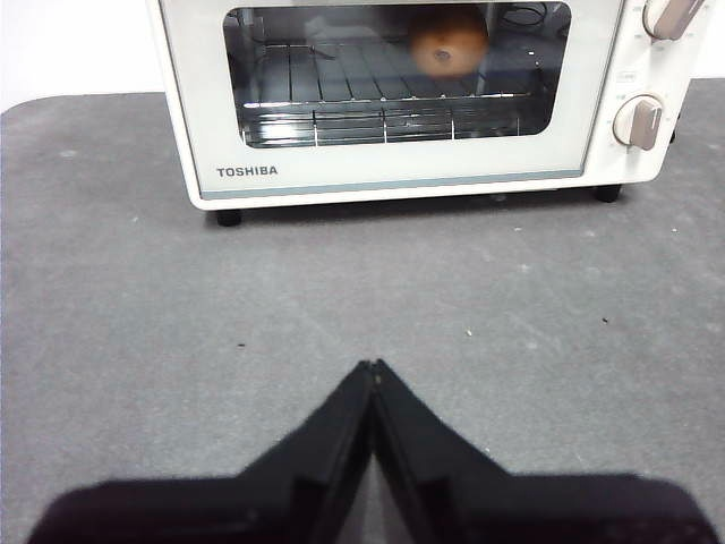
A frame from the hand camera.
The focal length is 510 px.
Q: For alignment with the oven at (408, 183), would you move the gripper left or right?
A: right
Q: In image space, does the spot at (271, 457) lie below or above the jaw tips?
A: below
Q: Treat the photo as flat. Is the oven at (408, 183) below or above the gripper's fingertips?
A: above
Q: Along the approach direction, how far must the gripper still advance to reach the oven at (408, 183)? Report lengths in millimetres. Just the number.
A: 283
